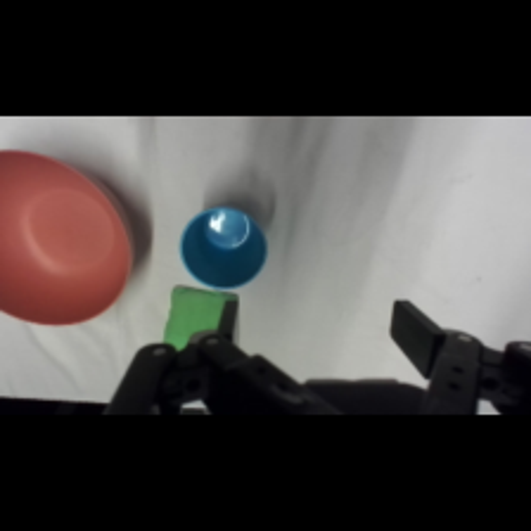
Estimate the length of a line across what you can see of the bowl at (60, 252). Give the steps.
Actual span ~ 16.1 cm
Opposite edges: (66, 167), (66, 323)
Span in the image = 323 - 167 = 156 px
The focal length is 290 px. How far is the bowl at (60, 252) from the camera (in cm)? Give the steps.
Depth = focal length * actual span / span in the image = 290 * 16.1 / 156 = 29.9 cm
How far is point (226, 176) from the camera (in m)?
0.314
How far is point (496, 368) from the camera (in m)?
0.107
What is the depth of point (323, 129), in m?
0.303
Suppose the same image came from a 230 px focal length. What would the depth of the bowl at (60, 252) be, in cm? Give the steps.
Depth = focal length * actual span / span in the image = 230 * 16.1 / 156 = 23.7 cm
